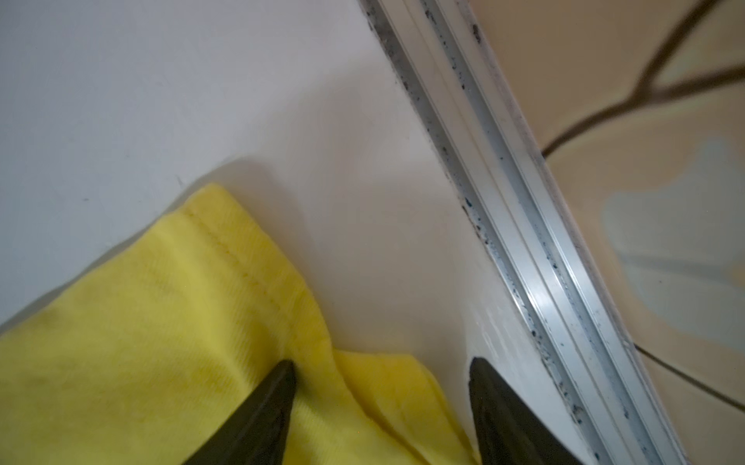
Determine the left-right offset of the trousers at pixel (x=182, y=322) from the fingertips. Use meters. 0.071 m left
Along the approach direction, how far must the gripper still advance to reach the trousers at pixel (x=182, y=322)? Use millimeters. 7 mm
